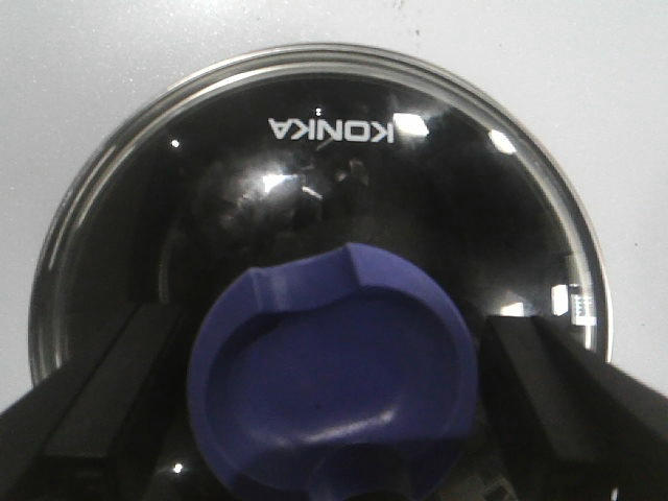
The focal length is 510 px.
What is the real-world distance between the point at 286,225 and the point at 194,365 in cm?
5.4

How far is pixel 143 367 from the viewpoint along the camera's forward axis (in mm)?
87

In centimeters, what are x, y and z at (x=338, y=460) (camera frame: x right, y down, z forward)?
(0.1, 4.9, 10.8)

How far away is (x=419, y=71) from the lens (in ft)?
0.502

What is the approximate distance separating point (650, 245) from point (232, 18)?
22.4cm

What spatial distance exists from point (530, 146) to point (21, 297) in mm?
228

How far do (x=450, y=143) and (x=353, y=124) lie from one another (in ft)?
0.095

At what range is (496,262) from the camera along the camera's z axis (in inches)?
5.99

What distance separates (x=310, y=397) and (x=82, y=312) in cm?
8.5

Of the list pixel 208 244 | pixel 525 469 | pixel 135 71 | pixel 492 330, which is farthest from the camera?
pixel 135 71

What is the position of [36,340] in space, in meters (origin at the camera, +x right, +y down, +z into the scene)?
(-0.087, 0.033, 0.150)

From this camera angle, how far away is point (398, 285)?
10.6 centimetres

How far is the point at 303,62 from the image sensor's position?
15.1 centimetres

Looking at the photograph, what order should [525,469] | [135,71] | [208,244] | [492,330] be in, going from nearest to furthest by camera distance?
1. [525,469]
2. [492,330]
3. [208,244]
4. [135,71]

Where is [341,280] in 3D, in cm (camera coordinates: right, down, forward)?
(0.1, 1.1, 10.8)

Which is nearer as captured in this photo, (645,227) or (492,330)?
(492,330)

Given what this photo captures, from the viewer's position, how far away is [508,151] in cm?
15.2

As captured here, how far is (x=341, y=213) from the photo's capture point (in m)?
0.145

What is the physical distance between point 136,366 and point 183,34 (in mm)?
191

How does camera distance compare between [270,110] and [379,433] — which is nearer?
[379,433]

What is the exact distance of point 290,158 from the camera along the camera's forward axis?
147 mm

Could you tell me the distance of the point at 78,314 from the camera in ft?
0.508

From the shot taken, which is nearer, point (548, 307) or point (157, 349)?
point (157, 349)
